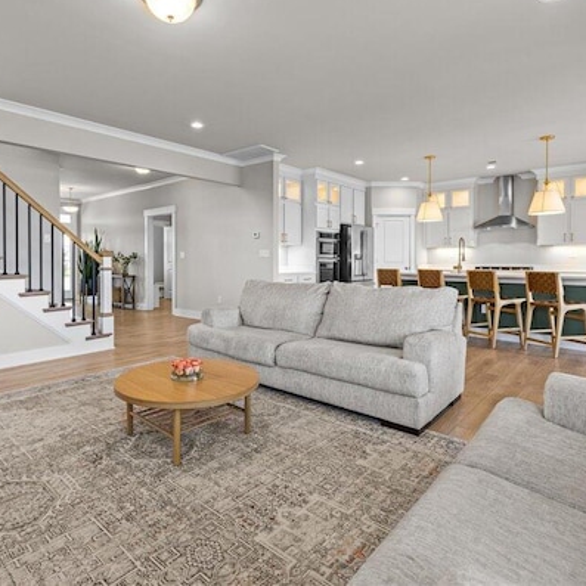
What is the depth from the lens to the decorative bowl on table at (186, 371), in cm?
247.7
